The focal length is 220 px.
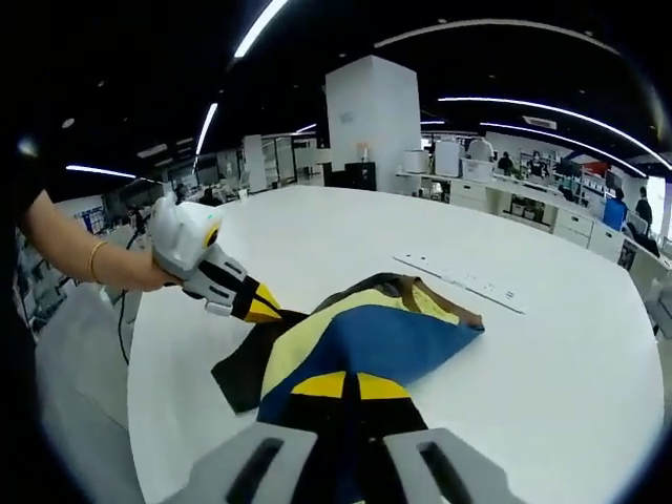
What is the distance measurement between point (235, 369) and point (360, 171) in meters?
2.53

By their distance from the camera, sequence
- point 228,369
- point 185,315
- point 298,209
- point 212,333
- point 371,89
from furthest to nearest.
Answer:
point 371,89
point 298,209
point 185,315
point 212,333
point 228,369

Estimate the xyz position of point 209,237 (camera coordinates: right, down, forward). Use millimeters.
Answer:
(-134, -32, 185)

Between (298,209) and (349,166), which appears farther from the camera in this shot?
(349,166)

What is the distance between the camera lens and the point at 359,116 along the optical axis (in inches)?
89.17

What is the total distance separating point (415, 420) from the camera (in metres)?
0.07

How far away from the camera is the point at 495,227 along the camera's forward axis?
0.63m

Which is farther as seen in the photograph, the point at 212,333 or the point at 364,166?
the point at 364,166

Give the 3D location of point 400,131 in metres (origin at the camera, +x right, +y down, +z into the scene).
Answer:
(0.680, -1.775, 2.364)

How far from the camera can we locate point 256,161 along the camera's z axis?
16.803 feet

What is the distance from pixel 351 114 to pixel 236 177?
13.676 feet

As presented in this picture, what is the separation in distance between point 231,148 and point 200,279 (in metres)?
6.41

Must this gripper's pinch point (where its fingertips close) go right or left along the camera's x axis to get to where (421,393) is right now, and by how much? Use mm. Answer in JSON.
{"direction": "right", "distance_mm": 67}

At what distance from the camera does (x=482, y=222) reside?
682mm

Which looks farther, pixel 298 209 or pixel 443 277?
pixel 298 209

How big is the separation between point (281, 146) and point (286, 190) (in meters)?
4.88

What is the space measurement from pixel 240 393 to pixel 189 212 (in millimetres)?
197

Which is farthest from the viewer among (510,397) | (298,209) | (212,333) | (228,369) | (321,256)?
(298,209)

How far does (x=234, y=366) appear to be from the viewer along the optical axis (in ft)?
0.76

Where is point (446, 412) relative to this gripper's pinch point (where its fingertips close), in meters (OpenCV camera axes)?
(0.089, 0.086, 0.045)

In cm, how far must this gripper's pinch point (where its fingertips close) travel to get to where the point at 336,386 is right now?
3.9

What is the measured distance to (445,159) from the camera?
1.87 m

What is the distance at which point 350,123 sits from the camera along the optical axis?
95.20 inches

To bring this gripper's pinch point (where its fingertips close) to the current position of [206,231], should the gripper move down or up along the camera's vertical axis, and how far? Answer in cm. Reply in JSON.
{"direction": "up", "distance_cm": 9.2}

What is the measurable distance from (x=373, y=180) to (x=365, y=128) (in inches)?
26.90

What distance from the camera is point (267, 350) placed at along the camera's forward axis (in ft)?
0.81

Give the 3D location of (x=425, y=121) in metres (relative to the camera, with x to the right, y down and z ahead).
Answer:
(2.076, -3.961, 4.614)
